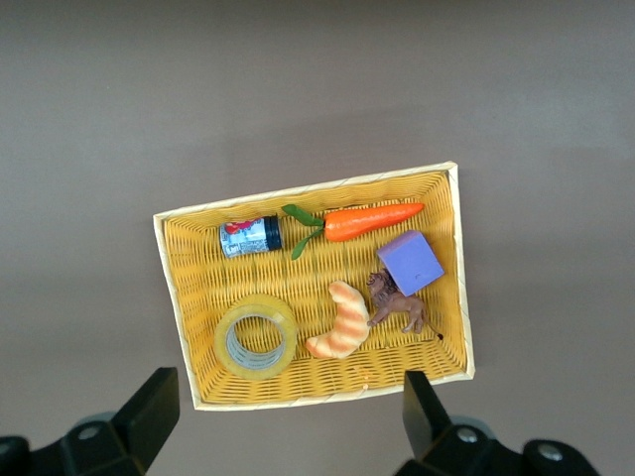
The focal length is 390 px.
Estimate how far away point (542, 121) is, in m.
0.529
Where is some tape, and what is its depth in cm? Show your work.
Pixel: (248, 364)
Edge pixels: (255, 295), (255, 379)
Size in the image = 379 - 295 = 84 px
True size ~ 12.0 cm
Depth = focal length * true size / size in the image = 390 * 12.0 / 84 = 55.7 cm
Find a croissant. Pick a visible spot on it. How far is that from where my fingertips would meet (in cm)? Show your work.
Where the fingertips would meet: pixel (294, 379), depth ~ 16.4 cm
Croissant: pixel (351, 329), depth ~ 53.2 cm
Ahead = object depth - fingertip depth = 53.2 - 16.4 = 36.8 cm
Right of the fingertips ~ 5.5 cm
Down from the fingertips ~ 6.5 cm
Straight-line distance = sqrt(ahead**2 + right**2 + down**2) = sqrt(36.8**2 + 5.5**2 + 6.5**2) = 37.8 cm
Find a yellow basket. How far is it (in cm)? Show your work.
Pixel: (205, 282)
Edge pixels: (175, 319), (464, 269)
Size in the image = sqrt((464 - 175)**2 + (319 - 269)**2) = 293 px
True size ~ 38.2 cm
Depth = focal length * true size / size in the image = 390 * 38.2 / 293 = 50.8 cm
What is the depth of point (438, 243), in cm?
52.1
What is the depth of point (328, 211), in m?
0.543
